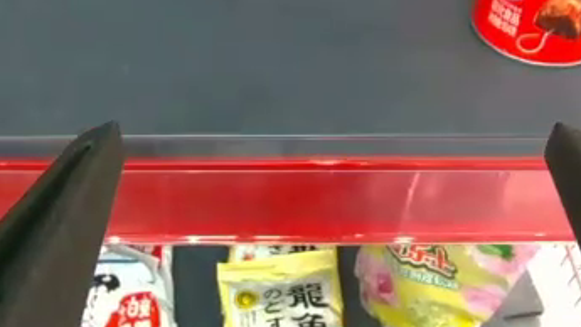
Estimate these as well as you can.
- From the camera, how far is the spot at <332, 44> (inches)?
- About 10.8 inches from the camera.
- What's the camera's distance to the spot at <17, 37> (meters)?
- Depth: 0.285 meters.
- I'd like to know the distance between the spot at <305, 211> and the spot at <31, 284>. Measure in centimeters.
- Roughly 17.3 centimeters.
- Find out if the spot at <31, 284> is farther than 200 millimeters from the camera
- No
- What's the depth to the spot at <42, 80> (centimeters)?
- Depth: 26.3 centimeters.
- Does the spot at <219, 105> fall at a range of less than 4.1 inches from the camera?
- No
